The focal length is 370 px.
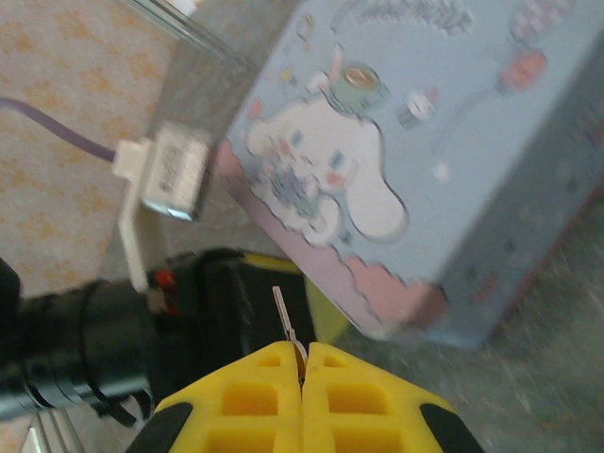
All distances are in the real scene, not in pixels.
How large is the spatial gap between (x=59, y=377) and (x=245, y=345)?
8.2 cm

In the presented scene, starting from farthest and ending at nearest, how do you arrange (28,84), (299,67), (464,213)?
(28,84), (299,67), (464,213)

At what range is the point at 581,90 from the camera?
10.8 centimetres

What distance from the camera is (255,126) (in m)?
0.207

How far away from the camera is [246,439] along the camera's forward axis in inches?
2.39

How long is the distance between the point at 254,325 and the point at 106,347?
2.58 inches

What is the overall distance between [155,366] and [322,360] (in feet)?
0.296

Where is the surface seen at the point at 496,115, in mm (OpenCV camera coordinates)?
(60, -34, 115)

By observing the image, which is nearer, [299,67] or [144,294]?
[144,294]

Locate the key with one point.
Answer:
(282, 316)

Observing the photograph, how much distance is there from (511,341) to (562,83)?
0.106 metres

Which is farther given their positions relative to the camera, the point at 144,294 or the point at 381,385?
the point at 144,294

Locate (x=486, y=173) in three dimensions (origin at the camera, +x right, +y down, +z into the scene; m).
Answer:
(0.055, -0.015, 0.112)

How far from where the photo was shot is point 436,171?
12.3 cm

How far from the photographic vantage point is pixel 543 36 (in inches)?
4.36

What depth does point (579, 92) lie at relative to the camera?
10.8 cm

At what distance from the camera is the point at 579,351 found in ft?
0.459

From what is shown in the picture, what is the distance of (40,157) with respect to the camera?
620mm
